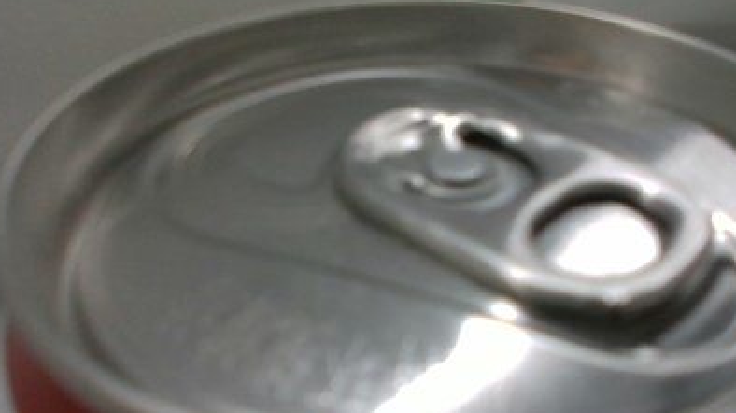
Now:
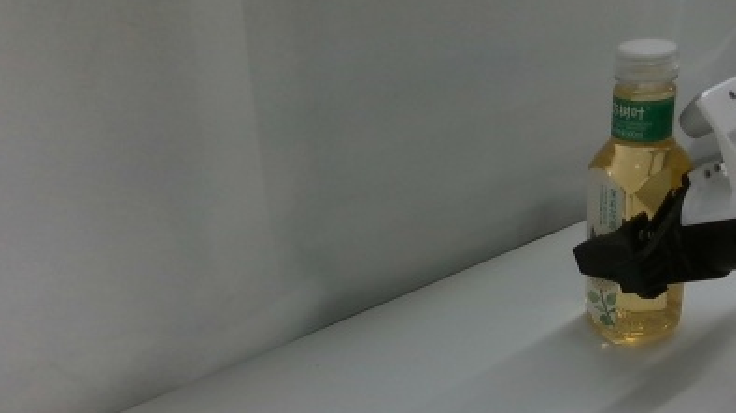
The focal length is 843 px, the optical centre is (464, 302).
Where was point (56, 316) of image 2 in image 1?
out of view
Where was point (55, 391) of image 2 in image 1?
out of view
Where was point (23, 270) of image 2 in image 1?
out of view
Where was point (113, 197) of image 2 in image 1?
out of view
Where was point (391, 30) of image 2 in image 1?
out of view
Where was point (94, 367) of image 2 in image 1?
out of view
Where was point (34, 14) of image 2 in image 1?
out of view
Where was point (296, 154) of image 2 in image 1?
out of view
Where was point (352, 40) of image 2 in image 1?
out of view
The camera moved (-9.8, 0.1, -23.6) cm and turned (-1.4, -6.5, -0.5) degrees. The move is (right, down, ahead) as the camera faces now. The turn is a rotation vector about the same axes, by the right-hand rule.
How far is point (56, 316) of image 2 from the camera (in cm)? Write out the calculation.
In image 1: out of view, so can't triangulate
Depth by eye ≈ 49.4 cm
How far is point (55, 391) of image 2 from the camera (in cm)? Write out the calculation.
In image 1: out of view, so can't triangulate
Depth by eye ≈ 51.6 cm
